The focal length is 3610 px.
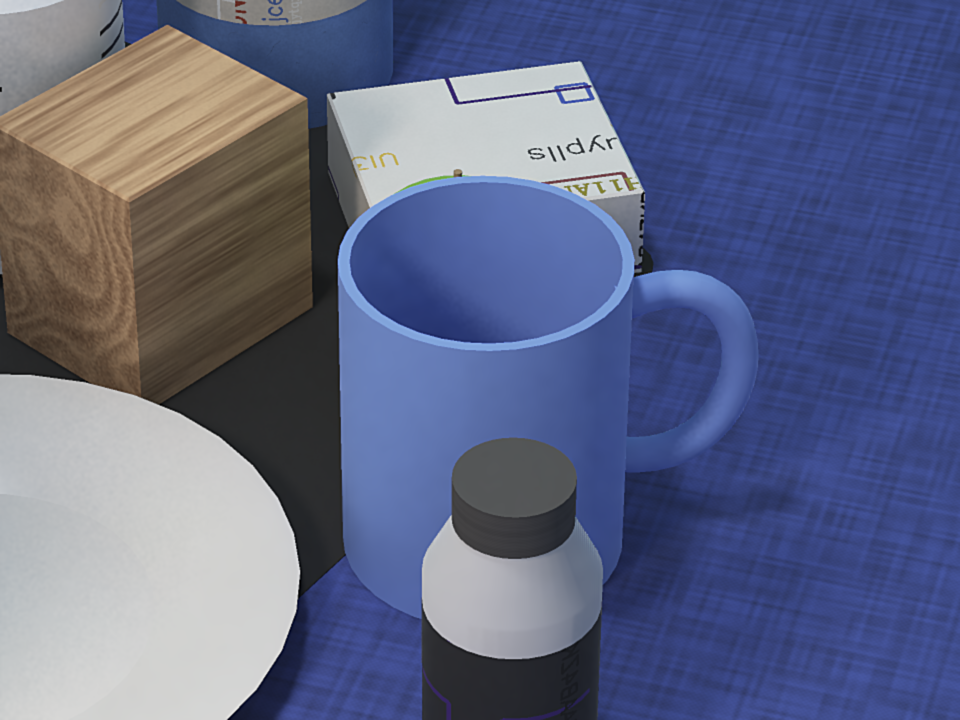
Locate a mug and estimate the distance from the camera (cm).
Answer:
(477, 393), 91.3 cm

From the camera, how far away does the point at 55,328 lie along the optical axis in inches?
41.03

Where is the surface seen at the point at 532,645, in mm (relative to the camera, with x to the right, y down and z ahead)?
(13, 69, 868)

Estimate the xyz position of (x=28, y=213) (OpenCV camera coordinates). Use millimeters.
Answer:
(-128, -42, 1024)

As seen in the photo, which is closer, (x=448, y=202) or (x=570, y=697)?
(x=570, y=697)

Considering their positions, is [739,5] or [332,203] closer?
[332,203]

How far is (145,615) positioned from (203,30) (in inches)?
9.57

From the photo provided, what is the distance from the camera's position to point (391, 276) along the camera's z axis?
0.969 meters

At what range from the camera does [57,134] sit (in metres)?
1.010

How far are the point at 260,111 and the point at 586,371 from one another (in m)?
0.152

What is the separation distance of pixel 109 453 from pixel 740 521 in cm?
17.6

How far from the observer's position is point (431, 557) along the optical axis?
877mm

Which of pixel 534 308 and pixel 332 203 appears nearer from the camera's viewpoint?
pixel 534 308

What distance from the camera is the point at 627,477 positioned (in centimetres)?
101.3

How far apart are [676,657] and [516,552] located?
0.110 m

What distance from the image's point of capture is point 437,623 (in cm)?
87.6

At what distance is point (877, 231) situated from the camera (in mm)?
1108

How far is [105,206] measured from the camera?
3.264ft
